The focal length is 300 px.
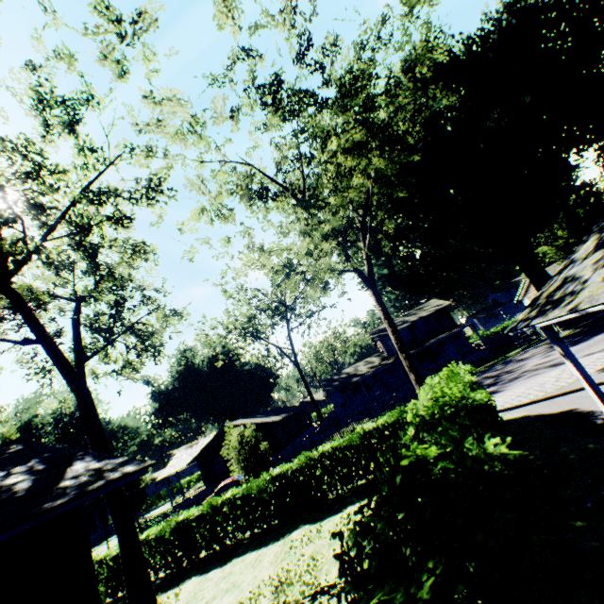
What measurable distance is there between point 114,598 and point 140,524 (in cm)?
1851

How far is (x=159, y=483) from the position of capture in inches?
3095

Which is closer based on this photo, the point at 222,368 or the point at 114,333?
the point at 114,333

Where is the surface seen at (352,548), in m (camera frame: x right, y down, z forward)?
(0.58, 2.83, 3.46)

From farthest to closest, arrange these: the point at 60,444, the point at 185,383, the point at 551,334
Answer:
the point at 60,444 → the point at 185,383 → the point at 551,334

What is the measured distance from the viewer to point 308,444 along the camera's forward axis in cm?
3100

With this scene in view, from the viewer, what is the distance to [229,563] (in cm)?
1262

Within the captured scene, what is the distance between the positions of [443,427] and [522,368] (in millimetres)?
22128

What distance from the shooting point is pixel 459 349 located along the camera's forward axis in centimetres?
4038

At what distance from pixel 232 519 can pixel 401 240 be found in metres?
28.1

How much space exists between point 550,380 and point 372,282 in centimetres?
1052

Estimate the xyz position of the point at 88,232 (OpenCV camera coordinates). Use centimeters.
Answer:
(-959, -311, 1355)

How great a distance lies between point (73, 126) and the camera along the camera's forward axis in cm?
1147

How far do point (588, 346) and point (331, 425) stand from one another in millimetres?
34680

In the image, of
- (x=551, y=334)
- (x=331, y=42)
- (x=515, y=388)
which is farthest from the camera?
(x=515, y=388)

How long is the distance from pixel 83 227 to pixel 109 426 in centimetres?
8271

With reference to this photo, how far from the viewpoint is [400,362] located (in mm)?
41656

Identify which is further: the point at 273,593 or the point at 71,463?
the point at 273,593

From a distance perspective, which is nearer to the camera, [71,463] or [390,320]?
[71,463]

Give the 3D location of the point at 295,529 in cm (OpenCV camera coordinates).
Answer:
(-26, 960, 1272)

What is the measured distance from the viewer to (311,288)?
730 inches

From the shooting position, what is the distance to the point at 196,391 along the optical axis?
5669 centimetres

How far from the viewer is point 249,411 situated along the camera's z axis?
58.2 m
